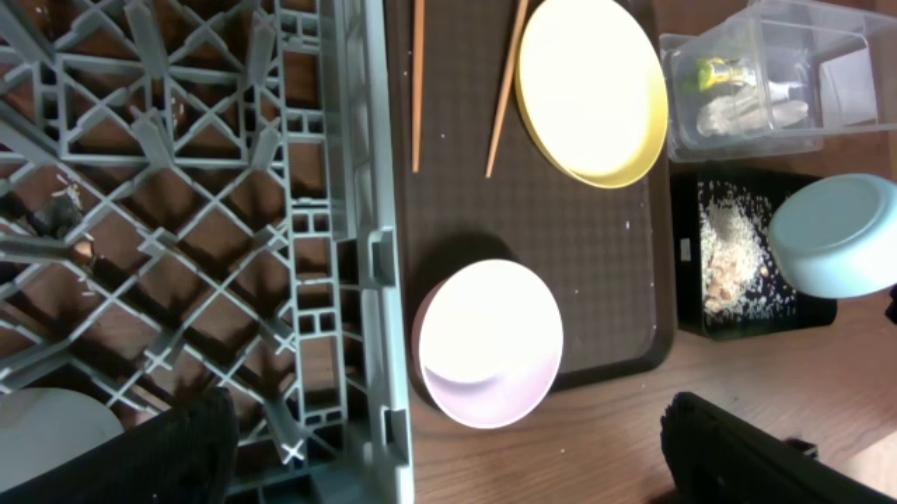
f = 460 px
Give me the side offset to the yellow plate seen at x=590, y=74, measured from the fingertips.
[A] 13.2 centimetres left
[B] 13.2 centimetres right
[B]
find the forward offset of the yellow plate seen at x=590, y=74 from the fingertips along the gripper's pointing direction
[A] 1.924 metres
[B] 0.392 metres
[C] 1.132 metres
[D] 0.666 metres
[B]
